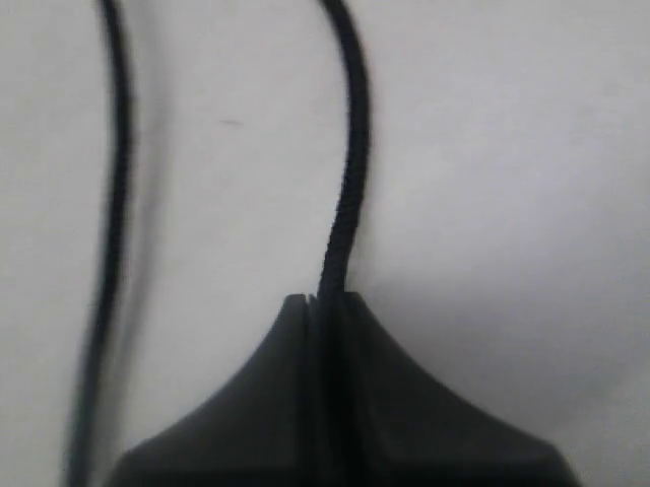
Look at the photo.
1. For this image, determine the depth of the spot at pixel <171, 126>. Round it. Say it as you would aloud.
Sixteen centimetres.
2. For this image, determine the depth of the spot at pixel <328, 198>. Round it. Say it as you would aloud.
Fourteen centimetres.
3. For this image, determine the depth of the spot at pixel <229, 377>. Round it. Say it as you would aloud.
Fourteen centimetres.
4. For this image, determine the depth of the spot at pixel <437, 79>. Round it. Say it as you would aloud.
Fourteen centimetres.
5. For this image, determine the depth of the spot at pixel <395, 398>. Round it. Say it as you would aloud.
Seven centimetres.
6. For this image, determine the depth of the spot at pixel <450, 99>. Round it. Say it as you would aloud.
Fourteen centimetres.
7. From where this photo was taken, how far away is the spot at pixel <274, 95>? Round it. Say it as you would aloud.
Fifteen centimetres.
